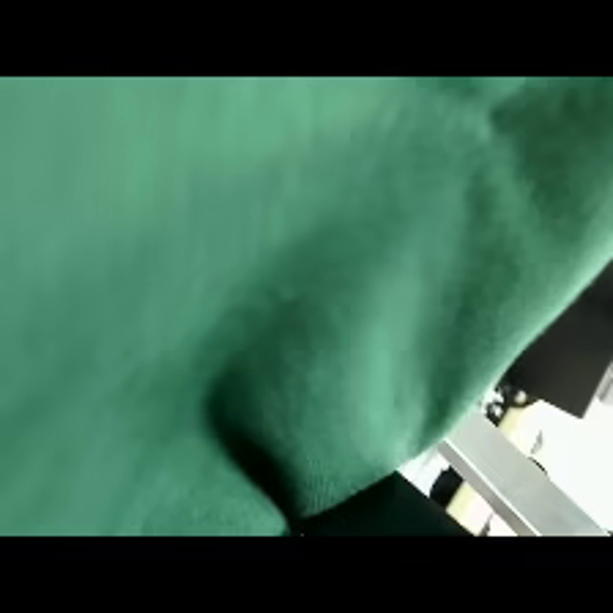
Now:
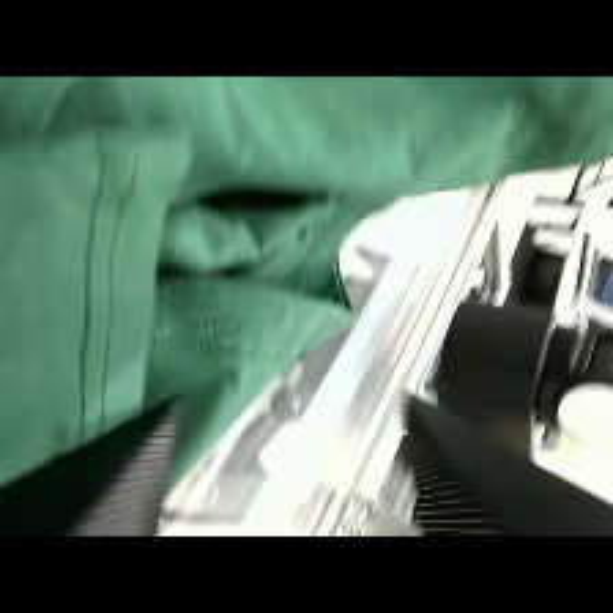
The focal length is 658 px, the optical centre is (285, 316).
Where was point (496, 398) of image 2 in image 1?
[586, 328]
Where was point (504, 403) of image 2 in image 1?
[593, 335]
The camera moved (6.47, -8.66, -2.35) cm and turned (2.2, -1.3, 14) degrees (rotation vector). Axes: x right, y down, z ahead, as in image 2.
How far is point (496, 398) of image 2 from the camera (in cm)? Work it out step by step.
In image 1: (586, 328)
Lens distortion: small
Without the rotation = (586, 328) rotated by (-2.2, 1.3, -14) degrees = (601, 278)
Parallax in y = 278 - 398 = -120 px
Pixels from centre = 278 - 316 = -38 px
Depth = (focal length * move down - pixels from centre * move ahead) / parallax = (658 * (-8.66) - (-38) * (-2.35)) / (-120) = (-5698.28 - 89.3) / (-120) = -5787.58 / (-120) = 48.2 cm
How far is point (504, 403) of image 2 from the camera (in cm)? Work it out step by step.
In image 1: (593, 335)
Lens distortion: small
Without the rotation = (593, 335) rotated by (-2.2, 1.3, -14) degrees = (610, 283)
Parallax in y = 283 - 403 = -120 px
Pixels from centre = 283 - 316 = -33 px
Depth = (focal length * move down - pixels from centre * move ahead) / parallax = (658 * (-8.66) - (-33) * (-2.35)) / (-120) = (-5698.28 - 77.55) / (-120) = -5775.83 / (-120) = 48.1 cm
